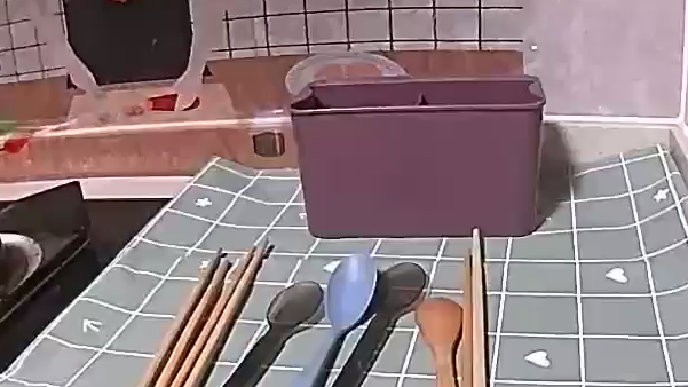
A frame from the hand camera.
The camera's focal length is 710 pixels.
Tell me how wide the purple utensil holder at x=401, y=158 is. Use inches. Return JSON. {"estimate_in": 7.1}
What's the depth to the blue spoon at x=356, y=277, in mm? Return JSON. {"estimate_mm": 455}
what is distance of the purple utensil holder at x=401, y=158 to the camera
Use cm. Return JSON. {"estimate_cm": 51.8}
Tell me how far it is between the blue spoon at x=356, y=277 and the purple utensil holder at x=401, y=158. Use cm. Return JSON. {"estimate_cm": 11.0}
